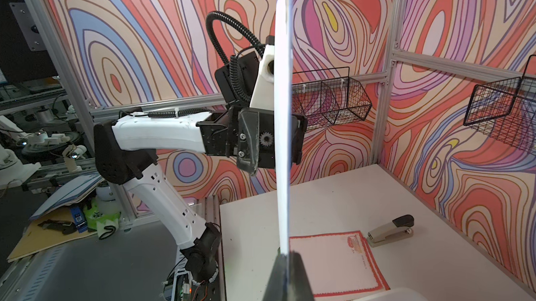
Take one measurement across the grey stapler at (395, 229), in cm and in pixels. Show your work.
Real size ~ 15.2 cm
Edges: (367, 239), (414, 223)
Apparent size = sqrt((414 - 367)**2 + (239 - 223)**2) = 50 px
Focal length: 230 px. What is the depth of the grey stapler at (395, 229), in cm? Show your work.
Distance from the camera = focal length * real size / apparent size = 230 * 15.2 / 50 = 69.9 cm
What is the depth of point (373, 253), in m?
0.664
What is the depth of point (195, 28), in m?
0.652
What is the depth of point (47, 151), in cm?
105.9
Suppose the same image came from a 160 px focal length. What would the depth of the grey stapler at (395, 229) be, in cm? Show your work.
Distance from the camera = focal length * real size / apparent size = 160 * 15.2 / 50 = 48.6 cm
